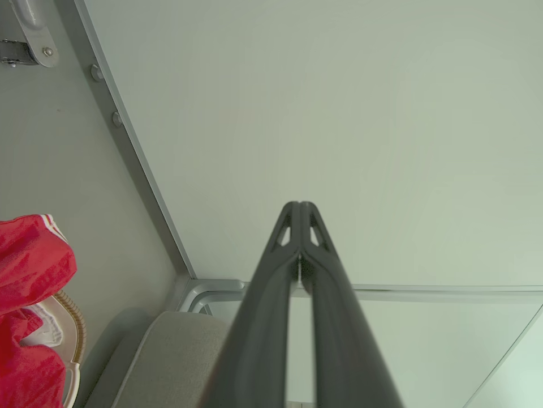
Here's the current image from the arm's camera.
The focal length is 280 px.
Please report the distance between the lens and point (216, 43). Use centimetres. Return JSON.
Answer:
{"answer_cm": 50.9}
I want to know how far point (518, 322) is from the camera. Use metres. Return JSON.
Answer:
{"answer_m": 0.859}
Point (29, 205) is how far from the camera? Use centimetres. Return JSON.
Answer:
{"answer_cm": 50.2}
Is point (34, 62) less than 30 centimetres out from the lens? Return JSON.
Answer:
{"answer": false}
